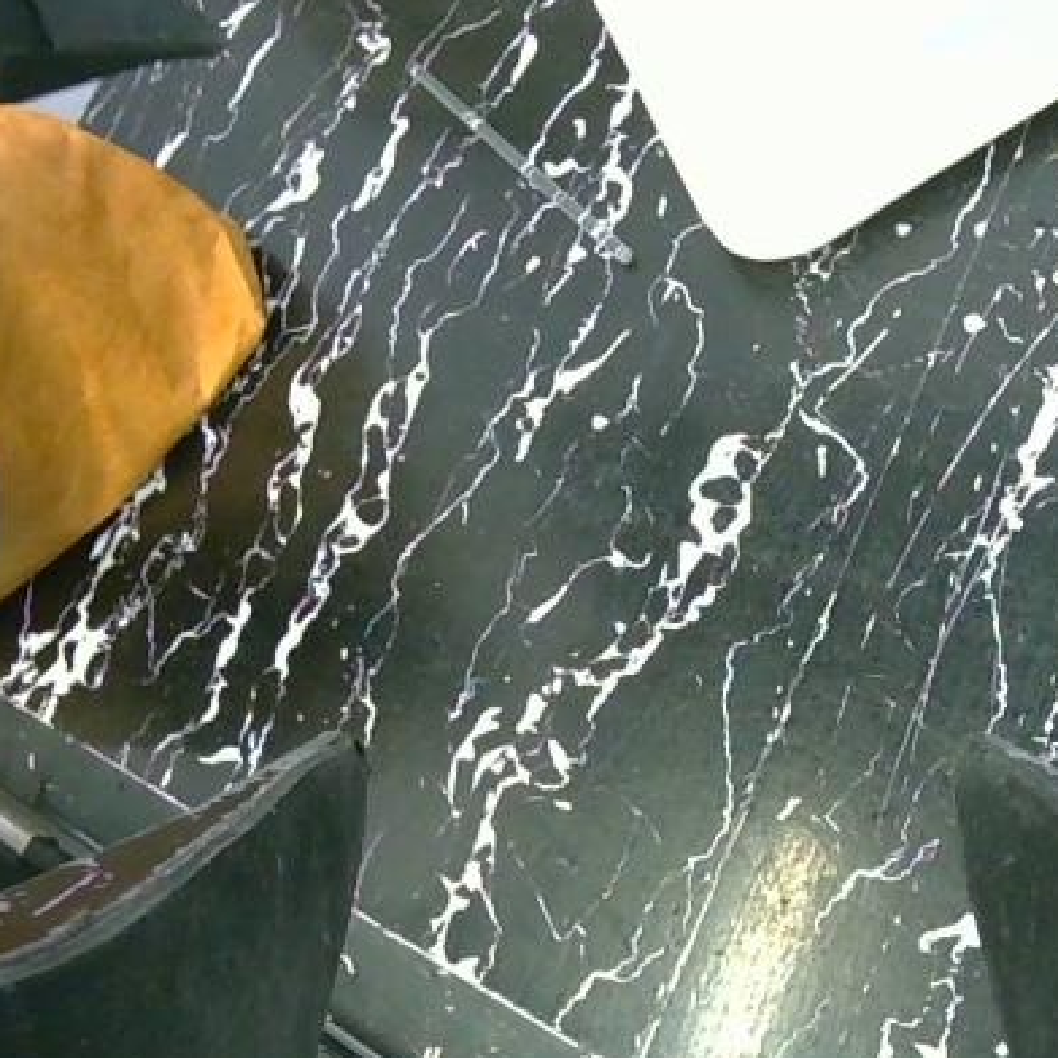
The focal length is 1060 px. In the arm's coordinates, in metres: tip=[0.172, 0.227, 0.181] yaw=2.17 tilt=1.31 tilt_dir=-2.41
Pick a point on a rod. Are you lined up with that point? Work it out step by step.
Rod: at (516, 157)
Going straight down, the gripper lands at: (952, 920)
Gap right in the image ≈ -0.147 m
Gap up in the image ≈ 0.334 m
Image right, in the arm's axes = (cos(yaw), sin(yaw)) = (cos(2.17), sin(2.17)) = (-0.564, 0.826)
Image up, in the arm's axes = (-sin(yaw), cos(yaw)) = (-0.826, -0.564)
Move = gap right × image right + gap up × image up = -0.147 × (-0.564, 0.826) + 0.334 × (-0.826, -0.564) = (-0.193, -0.310) m
Target = tip + move = (0.172, 0.227) + (-0.193, -0.310) = (-0.021, -0.083) m
Length of the move = √((-0.193)² + (-0.310)²) = 0.365 m
Lined up (within 0.02 m)? 0.365 ≥ 0.02, so no
